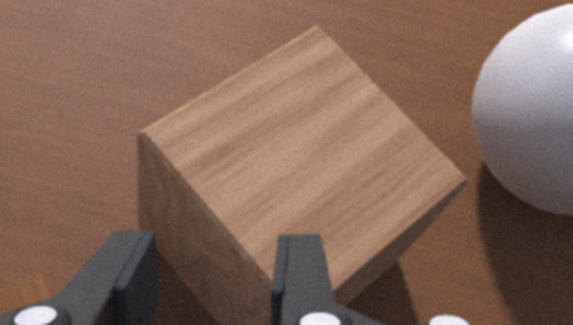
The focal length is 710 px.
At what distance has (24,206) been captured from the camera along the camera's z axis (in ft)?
0.697

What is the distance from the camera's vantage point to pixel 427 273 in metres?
0.226

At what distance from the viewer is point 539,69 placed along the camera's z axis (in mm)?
201

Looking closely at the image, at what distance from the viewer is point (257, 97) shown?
0.576 feet

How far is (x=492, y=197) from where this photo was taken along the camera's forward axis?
0.243 metres

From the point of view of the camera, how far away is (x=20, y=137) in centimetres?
22.2

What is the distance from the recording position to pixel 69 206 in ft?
0.705

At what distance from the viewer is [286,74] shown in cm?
18.0
